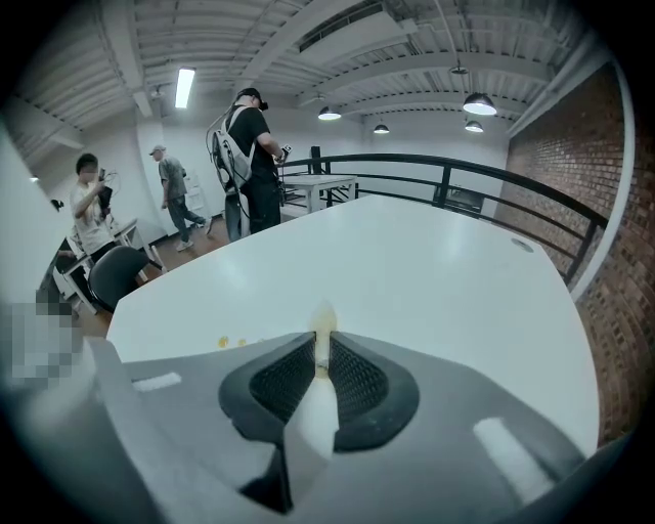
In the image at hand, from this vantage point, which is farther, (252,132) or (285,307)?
(252,132)

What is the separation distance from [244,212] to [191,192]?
2952 millimetres

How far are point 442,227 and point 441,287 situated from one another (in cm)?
20.5

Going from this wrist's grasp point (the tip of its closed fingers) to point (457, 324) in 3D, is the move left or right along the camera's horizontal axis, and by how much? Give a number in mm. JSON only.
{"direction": "right", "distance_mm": 127}

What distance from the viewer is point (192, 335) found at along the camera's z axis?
0.371ft

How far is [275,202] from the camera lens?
3.591ft

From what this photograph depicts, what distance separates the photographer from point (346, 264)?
0.20m

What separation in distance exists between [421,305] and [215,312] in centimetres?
21.1

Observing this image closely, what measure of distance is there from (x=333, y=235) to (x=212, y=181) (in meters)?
3.88

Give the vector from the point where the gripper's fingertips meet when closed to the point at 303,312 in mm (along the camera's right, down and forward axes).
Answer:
(-14, -1, 32)

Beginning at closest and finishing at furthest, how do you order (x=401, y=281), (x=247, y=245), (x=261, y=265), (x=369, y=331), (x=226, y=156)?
1. (x=369, y=331)
2. (x=401, y=281)
3. (x=261, y=265)
4. (x=247, y=245)
5. (x=226, y=156)

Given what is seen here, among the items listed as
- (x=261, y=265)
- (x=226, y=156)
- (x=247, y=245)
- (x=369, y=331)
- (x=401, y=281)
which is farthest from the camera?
(x=226, y=156)

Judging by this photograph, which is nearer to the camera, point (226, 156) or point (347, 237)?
point (347, 237)

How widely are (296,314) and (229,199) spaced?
1.20 metres

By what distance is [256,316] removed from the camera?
0.14 metres

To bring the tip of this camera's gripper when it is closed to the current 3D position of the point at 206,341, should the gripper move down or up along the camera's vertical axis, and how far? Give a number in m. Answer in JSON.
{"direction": "down", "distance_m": 0.024}

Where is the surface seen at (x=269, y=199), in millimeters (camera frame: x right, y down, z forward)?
(-406, -423, 1040)

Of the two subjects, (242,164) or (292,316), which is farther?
(242,164)

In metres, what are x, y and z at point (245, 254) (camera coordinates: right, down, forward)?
(-0.130, -0.005, 0.232)

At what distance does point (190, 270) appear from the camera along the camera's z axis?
0.657ft

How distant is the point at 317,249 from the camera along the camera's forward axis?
233 mm

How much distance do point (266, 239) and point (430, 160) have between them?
1.39 meters

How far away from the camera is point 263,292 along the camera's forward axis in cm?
16.4

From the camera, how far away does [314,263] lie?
0.20 meters

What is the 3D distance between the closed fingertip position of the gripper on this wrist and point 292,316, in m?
0.04

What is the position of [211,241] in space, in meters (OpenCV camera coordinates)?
(-1.909, -0.275, 2.224)

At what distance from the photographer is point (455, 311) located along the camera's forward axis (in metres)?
0.12
